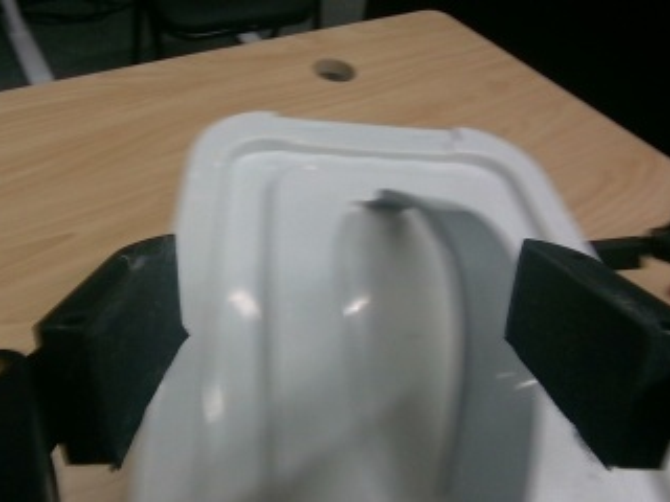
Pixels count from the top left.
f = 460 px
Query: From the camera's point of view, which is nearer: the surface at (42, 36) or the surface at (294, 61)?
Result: The surface at (294, 61)
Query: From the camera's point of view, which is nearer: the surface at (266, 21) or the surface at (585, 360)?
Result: The surface at (585, 360)
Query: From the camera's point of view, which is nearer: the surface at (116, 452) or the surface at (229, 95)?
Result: The surface at (116, 452)
